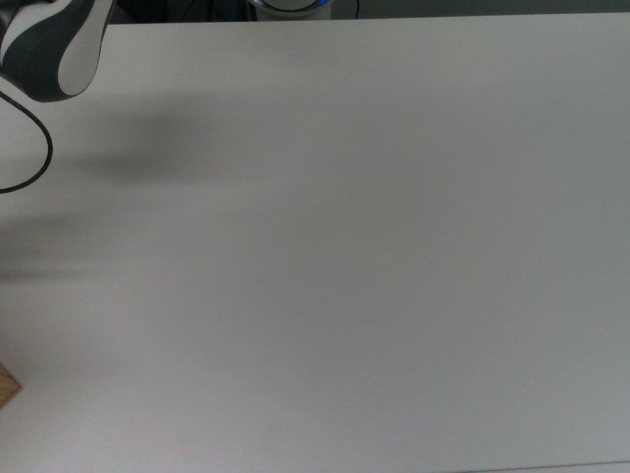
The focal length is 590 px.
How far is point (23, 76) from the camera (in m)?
0.600
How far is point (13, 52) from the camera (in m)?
0.592
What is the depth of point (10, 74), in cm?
61.1
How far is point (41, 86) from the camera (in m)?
0.610
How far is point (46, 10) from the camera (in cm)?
59.9
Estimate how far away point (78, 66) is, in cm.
61.7
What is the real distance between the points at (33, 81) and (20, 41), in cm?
4.0
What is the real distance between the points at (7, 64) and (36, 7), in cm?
6.5
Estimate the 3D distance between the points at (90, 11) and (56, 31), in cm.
4.5
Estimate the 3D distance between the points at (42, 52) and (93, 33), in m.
0.061
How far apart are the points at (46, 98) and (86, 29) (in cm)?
8.7
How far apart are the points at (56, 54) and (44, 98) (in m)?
0.059
